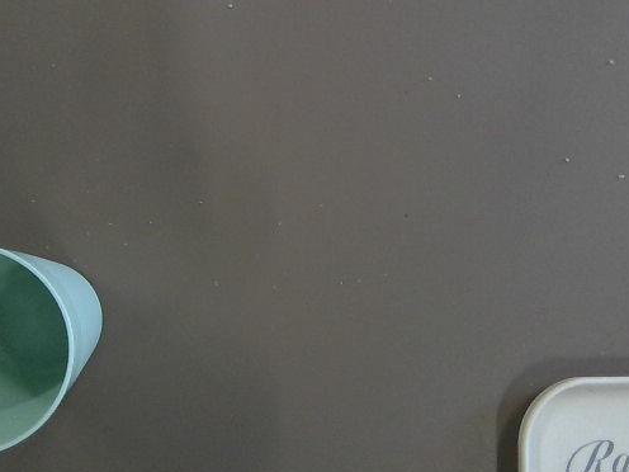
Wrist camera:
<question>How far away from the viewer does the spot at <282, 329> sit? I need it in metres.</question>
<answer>Maybe 0.300 m.</answer>
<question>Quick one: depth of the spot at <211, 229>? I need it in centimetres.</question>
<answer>About 29.7 cm from the camera.</answer>
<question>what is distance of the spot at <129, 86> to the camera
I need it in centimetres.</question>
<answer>I'd say 29.3 cm.</answer>
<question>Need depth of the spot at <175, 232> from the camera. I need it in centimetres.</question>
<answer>Its depth is about 29.5 cm.</answer>
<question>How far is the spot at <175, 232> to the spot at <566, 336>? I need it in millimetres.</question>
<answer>Best guess: 211 mm.</answer>
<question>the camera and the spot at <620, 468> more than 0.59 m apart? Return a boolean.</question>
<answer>false</answer>
